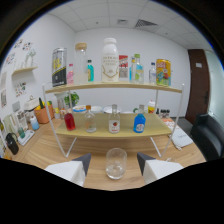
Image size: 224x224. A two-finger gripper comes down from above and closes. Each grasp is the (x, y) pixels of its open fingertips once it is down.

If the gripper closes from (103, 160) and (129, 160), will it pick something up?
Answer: Yes

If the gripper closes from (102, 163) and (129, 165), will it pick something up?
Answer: Yes

